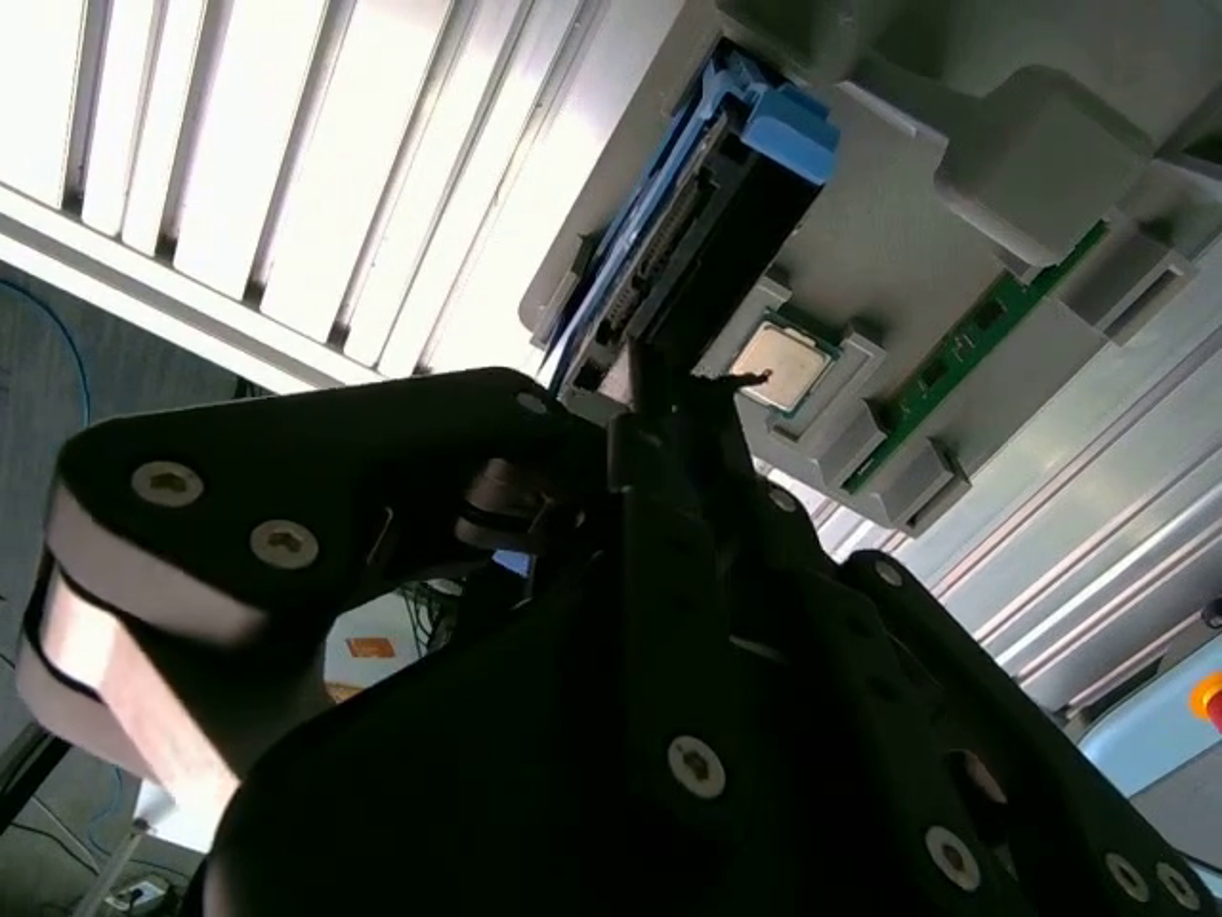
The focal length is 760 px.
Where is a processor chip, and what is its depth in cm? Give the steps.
Location: (783, 354)
Endpoints: (747, 343), (809, 388)
Apparent span = sqrt((809 - 747)**2 + (388 - 343)**2) = 77 px
Real span ~ 3.2 cm
Depth = focal length * real span / apparent span = 760 * 3.2 / 77 = 31.6 cm
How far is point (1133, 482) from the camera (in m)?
0.340
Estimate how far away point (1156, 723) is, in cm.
36.6
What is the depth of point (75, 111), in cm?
29.4
